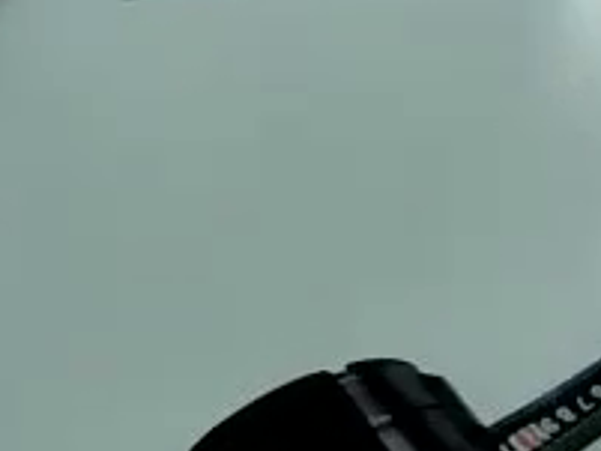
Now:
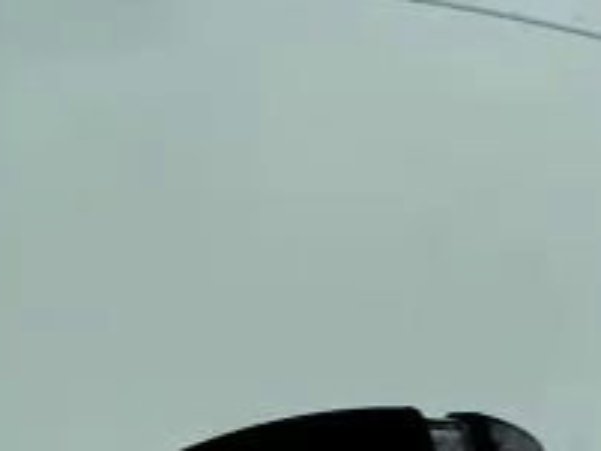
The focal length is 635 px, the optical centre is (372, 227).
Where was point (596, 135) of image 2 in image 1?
[420, 62]
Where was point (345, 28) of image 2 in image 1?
[172, 30]
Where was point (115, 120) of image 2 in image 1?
[9, 189]
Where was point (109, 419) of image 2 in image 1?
[114, 441]
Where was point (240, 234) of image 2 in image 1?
[152, 253]
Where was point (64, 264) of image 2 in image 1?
[23, 331]
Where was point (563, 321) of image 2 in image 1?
[433, 238]
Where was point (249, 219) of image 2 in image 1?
[154, 238]
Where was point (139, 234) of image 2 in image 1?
[71, 283]
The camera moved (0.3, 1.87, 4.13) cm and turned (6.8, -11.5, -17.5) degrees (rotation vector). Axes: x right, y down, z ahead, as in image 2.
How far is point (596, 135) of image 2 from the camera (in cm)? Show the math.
In image 1: (420, 62)
Lens distortion: too large to triangulate
Depth by eye ≈ 33.7 cm
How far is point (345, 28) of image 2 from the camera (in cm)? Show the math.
In image 1: (172, 30)
Lens distortion: too large to triangulate
Depth by eye ≈ 37.2 cm
